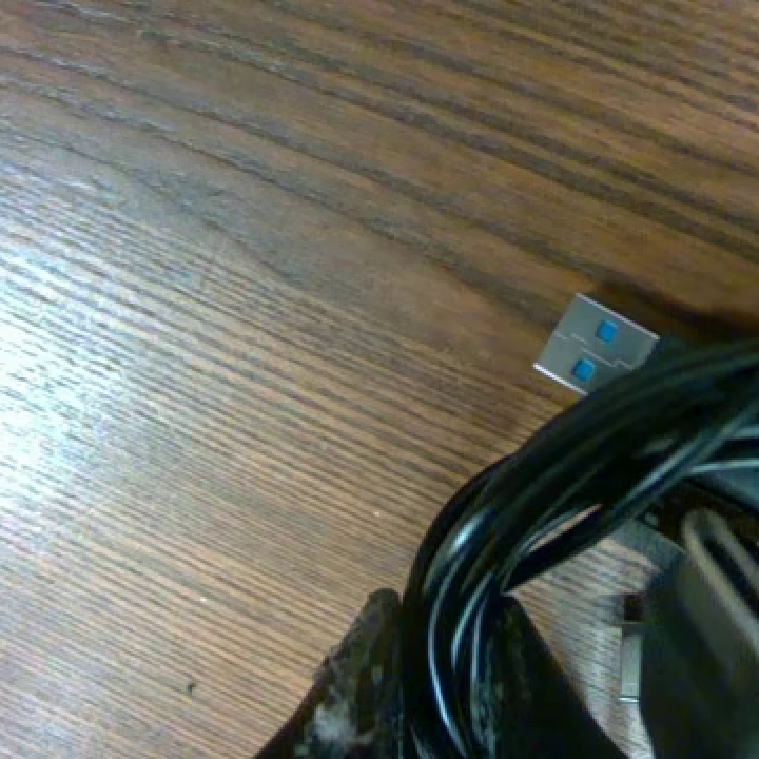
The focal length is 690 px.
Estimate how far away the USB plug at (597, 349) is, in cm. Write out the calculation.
Real span ~ 1.3 cm
Edges: (575, 389), (618, 314)
Span in the image = sqrt((618 - 575)**2 + (389 - 314)**2) = 86 px
Depth = focal length * real span / span in the image = 690 * 1.3 / 86 = 10.4 cm
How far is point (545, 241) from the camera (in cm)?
9.8
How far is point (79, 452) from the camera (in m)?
0.125
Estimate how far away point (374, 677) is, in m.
0.068
